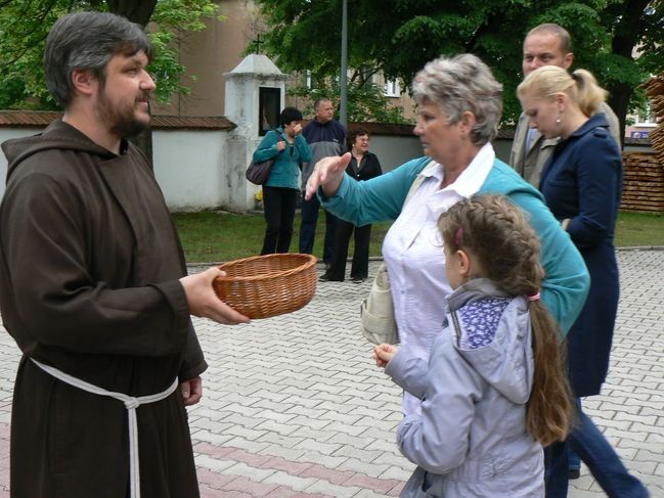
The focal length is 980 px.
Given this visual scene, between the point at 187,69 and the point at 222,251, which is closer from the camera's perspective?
the point at 222,251

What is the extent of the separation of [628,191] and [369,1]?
8.05 meters

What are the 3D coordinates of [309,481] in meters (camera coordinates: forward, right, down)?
(4.72, -0.11, 1.12)

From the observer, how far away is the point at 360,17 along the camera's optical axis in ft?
66.0

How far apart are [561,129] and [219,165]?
634 inches

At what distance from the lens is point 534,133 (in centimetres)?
434

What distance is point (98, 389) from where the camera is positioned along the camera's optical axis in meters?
2.56

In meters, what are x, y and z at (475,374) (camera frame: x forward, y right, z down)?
(2.62, 0.38, 0.34)

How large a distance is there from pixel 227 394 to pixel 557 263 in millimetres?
3628

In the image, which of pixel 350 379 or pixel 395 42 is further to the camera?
pixel 395 42

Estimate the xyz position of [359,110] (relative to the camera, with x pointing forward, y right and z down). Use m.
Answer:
(26.91, 0.76, -3.80)

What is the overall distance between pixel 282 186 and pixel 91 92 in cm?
856

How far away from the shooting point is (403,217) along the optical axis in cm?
327

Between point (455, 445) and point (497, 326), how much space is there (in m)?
0.34

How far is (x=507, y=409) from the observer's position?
2674 mm

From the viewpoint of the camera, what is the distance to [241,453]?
5133mm

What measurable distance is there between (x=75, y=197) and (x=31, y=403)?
1.94 feet

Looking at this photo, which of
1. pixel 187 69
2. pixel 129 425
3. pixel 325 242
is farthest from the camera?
pixel 187 69

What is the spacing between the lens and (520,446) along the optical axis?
8.93 ft

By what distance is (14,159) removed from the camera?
2.53m

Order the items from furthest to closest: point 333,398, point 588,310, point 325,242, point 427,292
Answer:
point 325,242, point 333,398, point 588,310, point 427,292

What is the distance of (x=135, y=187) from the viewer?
265 centimetres

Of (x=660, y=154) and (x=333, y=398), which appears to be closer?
(x=333, y=398)
